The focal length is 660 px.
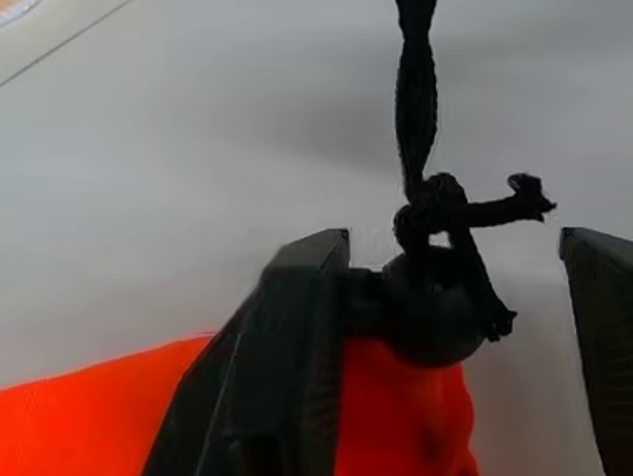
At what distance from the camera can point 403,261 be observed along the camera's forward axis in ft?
0.312

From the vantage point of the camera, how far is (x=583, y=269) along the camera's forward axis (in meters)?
0.094

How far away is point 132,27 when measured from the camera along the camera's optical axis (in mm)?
283

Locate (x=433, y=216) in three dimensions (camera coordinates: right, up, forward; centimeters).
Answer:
(1.7, 0.3, 9.2)

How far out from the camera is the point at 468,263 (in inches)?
3.64

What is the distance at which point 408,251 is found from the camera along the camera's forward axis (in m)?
0.095

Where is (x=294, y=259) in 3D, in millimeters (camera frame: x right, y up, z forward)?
(-3, -3, 92)

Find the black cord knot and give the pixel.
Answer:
(445,278)

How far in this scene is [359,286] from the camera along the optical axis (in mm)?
99

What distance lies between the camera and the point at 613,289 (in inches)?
3.11

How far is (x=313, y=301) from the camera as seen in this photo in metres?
0.078
